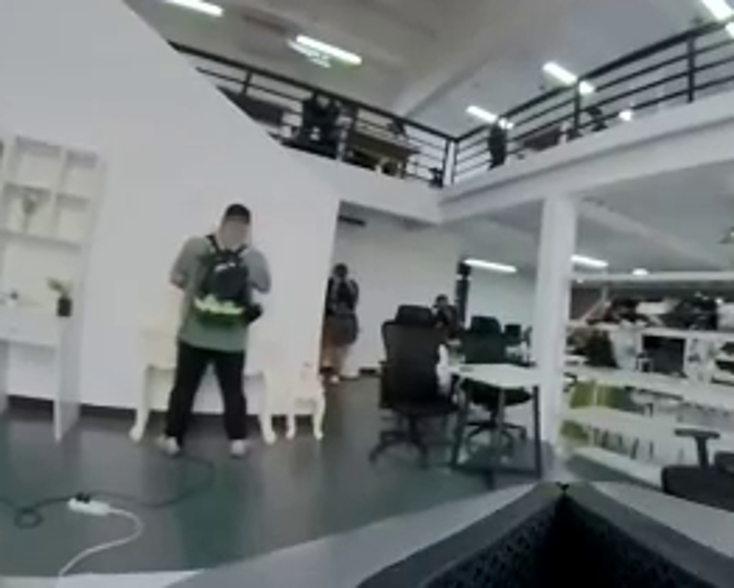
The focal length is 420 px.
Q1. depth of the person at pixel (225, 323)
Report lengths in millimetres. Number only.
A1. 3085

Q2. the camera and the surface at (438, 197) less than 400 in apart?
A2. yes

